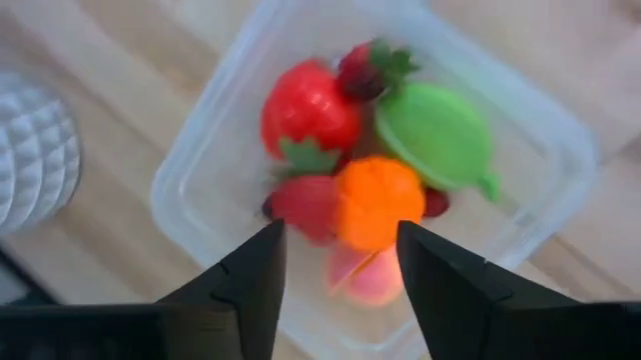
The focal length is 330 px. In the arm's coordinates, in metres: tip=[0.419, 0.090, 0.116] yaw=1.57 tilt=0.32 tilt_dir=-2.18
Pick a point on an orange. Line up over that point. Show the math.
Orange: at (382, 200)
Going straight down, the gripper lands at: (369, 197)
Error right in the picture ≈ 0.006 m
Error up in the picture ≈ -0.001 m
Picture right, in the arm's axes = (cos(yaw), sin(yaw)) = (cos(1.57), sin(1.57)) = (0.001, 1.000)
Picture up, in the arm's axes = (-sin(yaw), cos(yaw)) = (-1.000, 0.001)
Move = error right · picture right + error up · picture up = 0.006 · (0.001, 1.000) + (-0.001) · (-1.000, 0.001) = (0.001, 0.006) m
New position = tip + move = (0.419, 0.090) + (0.001, 0.006) = (0.420, 0.096) m
Distance to move = √(0.001² + 0.006²) = 0.006 m
Lined up to begin with (within 0.02 m)? 0.006 < 0.02, so yes
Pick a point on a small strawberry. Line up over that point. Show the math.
Small strawberry: at (375, 68)
Going straight down, the gripper lands at: (369, 197)
Error right in the picture ≈ 0.000 m
Error up in the picture ≈ 0.063 m
Picture right, in the arm's axes = (cos(yaw), sin(yaw)) = (cos(1.57), sin(1.57)) = (0.001, 1.000)
Picture up, in the arm's axes = (-sin(yaw), cos(yaw)) = (-1.000, 0.001)
Move = error right · picture right + error up · picture up = 0.000 · (0.001, 1.000) + 0.063 · (-1.000, 0.001) = (-0.063, 0.000) m
New position = tip + move = (0.419, 0.090) + (-0.063, 0.000) = (0.356, 0.090) m
Distance to move = √((-0.063)² + 0.000²) = 0.063 m
Lined up to begin with (within 0.02 m)? 0.063 ≥ 0.02, so no
